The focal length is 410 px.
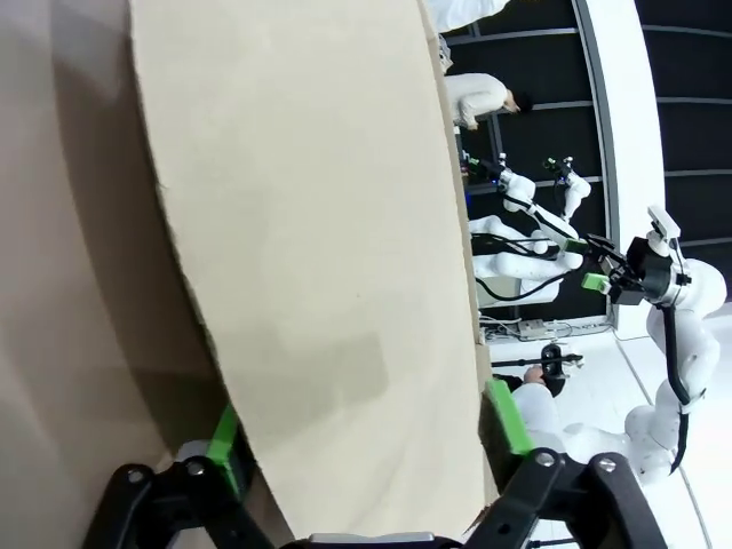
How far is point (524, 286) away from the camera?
82.04 inches

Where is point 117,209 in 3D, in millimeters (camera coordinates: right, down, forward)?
(-82, -24, 120)

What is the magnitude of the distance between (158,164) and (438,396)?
0.496 feet

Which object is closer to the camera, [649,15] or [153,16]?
[153,16]

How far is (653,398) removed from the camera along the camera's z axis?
11.159 ft

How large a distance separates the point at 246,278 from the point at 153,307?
0.166ft

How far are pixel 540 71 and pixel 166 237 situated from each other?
186.61 inches

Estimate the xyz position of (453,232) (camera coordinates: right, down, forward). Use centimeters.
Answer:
(4.0, -2.2, 18.3)

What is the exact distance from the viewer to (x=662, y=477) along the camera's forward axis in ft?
2.391

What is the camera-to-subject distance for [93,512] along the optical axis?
9.1 centimetres

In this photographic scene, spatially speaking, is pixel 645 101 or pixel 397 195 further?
pixel 645 101

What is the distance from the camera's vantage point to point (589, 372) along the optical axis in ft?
13.729

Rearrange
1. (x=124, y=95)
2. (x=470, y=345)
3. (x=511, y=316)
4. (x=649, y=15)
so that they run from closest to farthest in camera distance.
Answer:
(x=124, y=95), (x=470, y=345), (x=649, y=15), (x=511, y=316)

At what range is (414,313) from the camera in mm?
166

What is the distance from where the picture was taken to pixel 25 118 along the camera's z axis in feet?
0.270

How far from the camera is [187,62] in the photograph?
0.296ft

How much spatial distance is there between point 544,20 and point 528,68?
0.618 metres

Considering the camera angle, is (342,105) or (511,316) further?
(511,316)

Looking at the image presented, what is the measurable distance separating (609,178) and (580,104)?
897 mm

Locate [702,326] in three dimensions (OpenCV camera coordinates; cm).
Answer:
(57.5, 7.8, 53.6)

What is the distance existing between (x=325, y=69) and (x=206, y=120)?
4.8 centimetres

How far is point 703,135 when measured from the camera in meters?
3.450

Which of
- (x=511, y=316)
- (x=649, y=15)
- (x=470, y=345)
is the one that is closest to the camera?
(x=470, y=345)
